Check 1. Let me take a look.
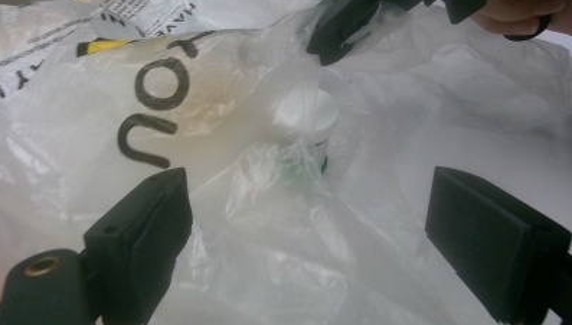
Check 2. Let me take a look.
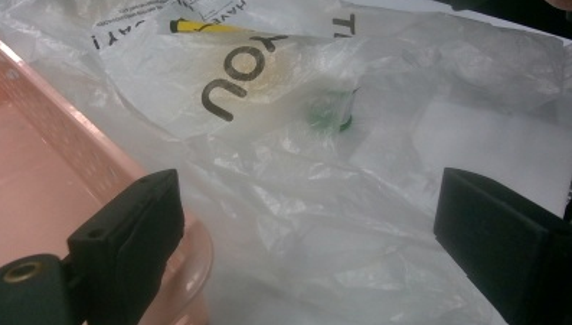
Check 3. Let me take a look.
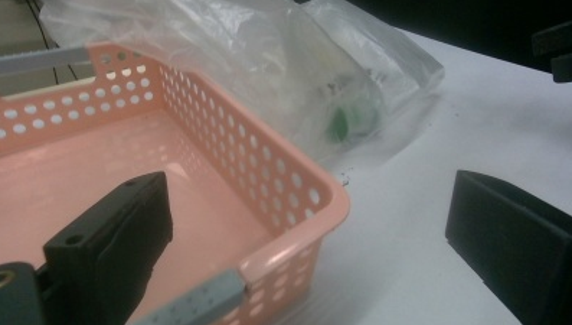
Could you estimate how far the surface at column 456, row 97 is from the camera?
41.3 cm
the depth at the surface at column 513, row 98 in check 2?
31.5 cm
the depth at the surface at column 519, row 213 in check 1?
6.9 cm
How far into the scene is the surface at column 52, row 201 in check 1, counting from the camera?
18.5 cm
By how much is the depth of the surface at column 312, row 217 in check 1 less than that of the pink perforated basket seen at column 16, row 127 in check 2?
3.6 cm
